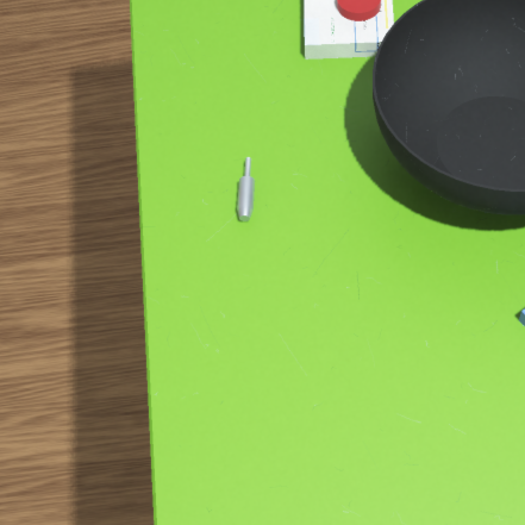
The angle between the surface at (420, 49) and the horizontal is 61 deg.
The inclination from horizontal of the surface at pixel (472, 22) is 64 deg.
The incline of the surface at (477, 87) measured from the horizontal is 32 deg.
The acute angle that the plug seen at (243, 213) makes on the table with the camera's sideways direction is 87 deg.
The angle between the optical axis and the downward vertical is 31 deg.
